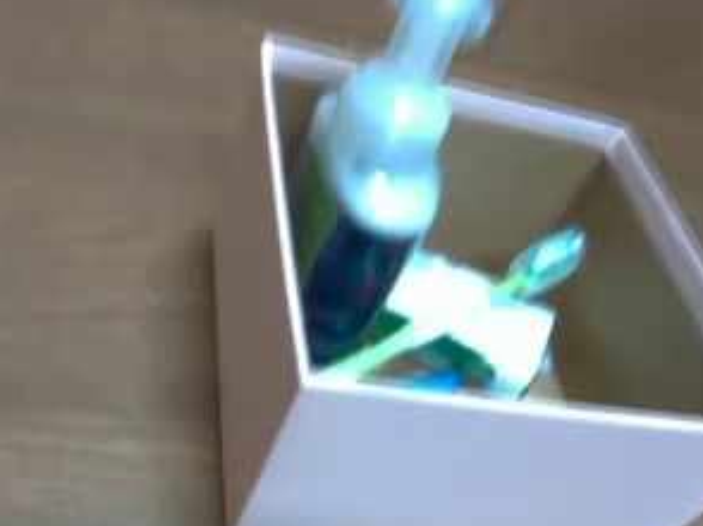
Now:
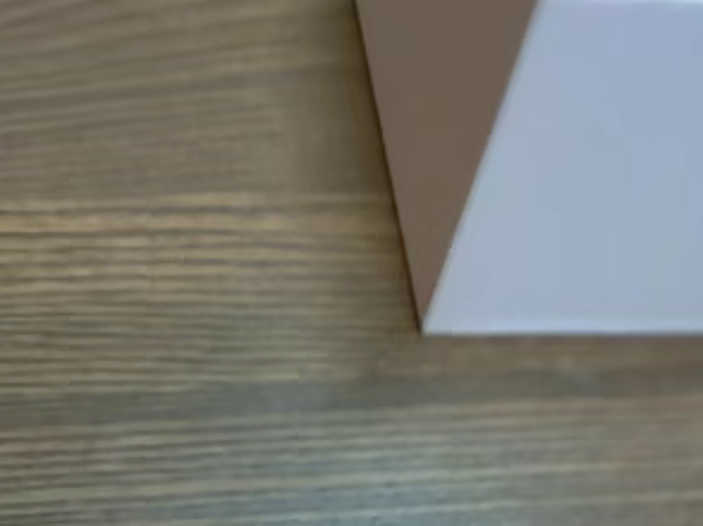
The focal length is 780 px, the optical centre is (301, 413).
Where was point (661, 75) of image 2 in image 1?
[379, 429]
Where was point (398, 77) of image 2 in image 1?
[231, 344]
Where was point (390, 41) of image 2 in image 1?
[229, 313]
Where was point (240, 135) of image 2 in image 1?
[106, 365]
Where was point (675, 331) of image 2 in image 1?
out of view
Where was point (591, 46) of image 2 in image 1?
[333, 413]
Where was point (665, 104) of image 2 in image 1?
[384, 442]
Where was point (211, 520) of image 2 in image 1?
out of view
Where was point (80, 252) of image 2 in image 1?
out of view
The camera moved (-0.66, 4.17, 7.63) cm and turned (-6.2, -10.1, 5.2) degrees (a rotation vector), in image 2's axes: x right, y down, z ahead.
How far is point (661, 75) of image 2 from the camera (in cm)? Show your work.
Match in image 1: (379, 429)
Lens distortion: small
Without the rotation = (379, 429) rotated by (6.2, 10.1, -5.2) degrees = (520, 330)
Shift in y = 330 - 75 = 255 px
Pixels from centre = 330 - 413 = -83 px
Depth = (focal length * move down - pixels from centre * move ahead) / shift = (780 * 4.17 - (-83) * 7.63) / 255 = (3252.6 - (-633.29)) / 255 = 3885.89 / 255 = 15.2 cm
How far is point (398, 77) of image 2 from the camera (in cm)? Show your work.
Match in image 1: (231, 344)
Lens distortion: small
Without the rotation = (231, 344) rotated by (6.2, 10.1, -5.2) degrees = (359, 258)
Shift in y = 258 - 77 = 181 px
Pixels from centre = 258 - 413 = -155 px
Depth = (focal length * move down - pixels from centre * move ahead) / shift = (780 * 4.17 - (-155) * 7.63) / 181 = (3252.6 - (-1182.65)) / 181 = 4435.25 / 181 = 24.5 cm
